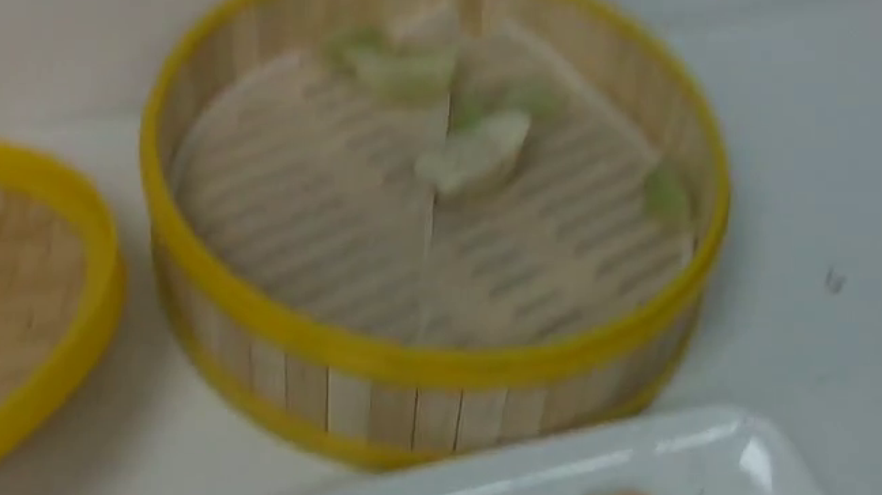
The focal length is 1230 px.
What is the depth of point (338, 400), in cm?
47.9
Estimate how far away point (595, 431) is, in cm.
51.2
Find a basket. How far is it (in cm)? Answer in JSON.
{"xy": [389, 404], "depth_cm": 47.6}
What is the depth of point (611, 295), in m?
0.56
